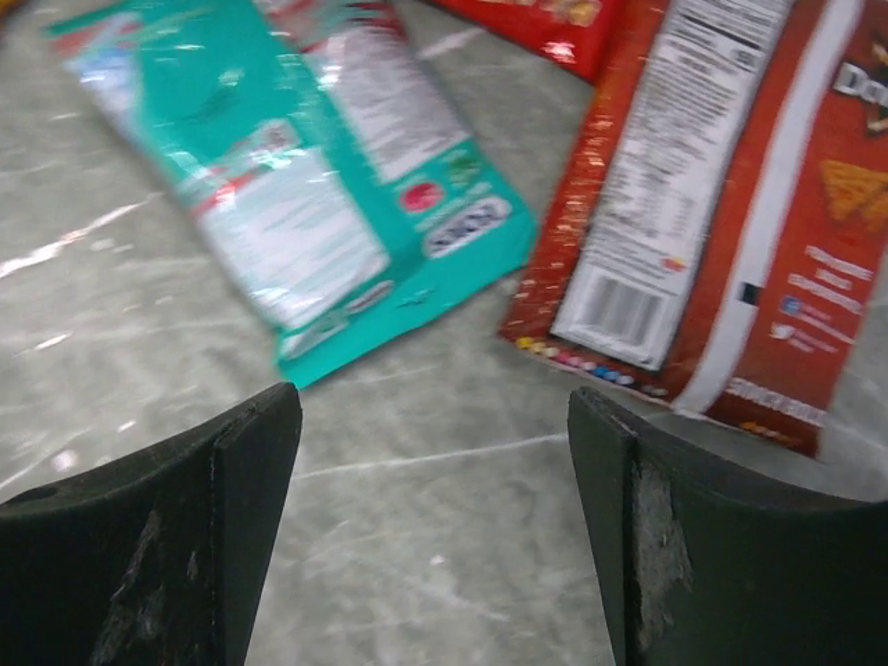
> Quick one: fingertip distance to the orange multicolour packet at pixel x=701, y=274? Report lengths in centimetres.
16.6 cm
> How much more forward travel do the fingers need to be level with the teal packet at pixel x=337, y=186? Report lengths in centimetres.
10.4 cm
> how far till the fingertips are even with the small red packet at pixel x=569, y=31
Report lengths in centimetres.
18.8 cm
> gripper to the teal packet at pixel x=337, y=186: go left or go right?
left
